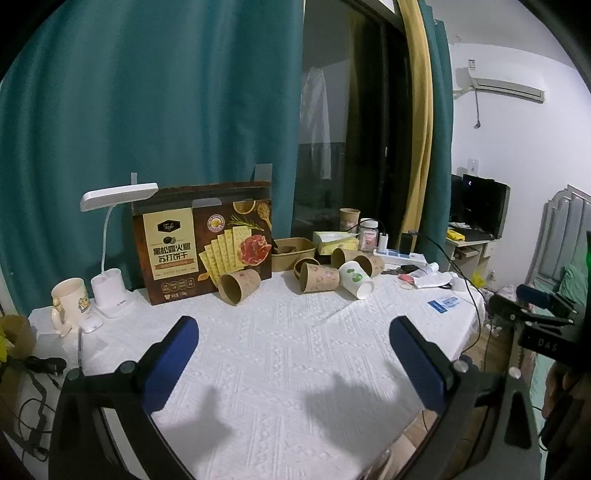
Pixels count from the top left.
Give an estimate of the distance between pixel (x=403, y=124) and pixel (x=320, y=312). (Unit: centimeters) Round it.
115 cm
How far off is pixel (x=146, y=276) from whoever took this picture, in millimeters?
430 mm
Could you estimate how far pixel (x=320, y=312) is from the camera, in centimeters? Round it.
48 cm
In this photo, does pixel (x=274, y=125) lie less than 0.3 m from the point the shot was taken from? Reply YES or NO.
NO
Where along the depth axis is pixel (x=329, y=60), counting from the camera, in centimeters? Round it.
118 cm
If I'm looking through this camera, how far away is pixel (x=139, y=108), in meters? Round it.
0.37 m
